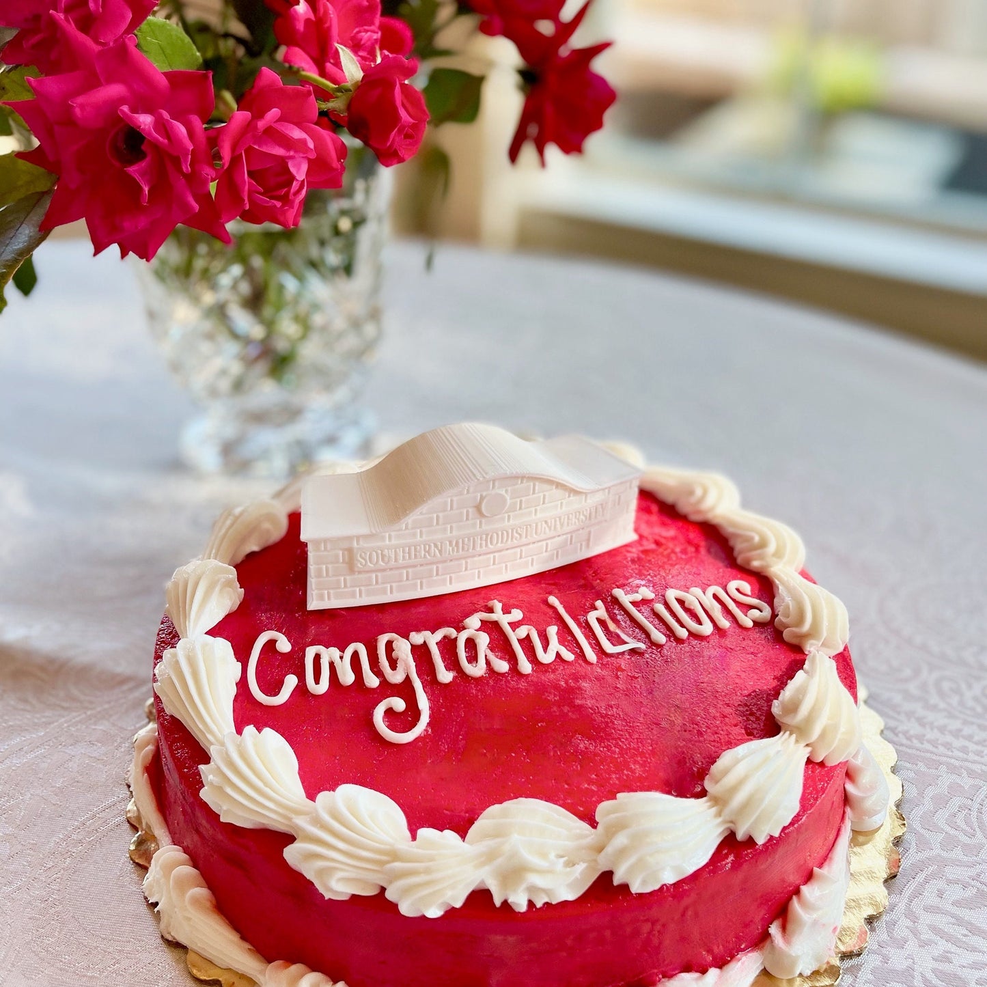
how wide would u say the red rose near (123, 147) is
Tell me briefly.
Edge to edge, the red rose near (123, 147) spans 10.1 centimeters.

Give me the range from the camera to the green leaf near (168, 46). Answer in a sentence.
Seen from the camera, the green leaf near (168, 46) lies at a depth of 75.8 centimeters.

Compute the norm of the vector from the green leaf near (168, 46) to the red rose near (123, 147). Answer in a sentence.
As the crow flies, the green leaf near (168, 46) to the red rose near (123, 147) is 6.2 centimeters.

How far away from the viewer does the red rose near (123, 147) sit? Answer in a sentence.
The red rose near (123, 147) appears at a camera distance of 72.4 centimeters.

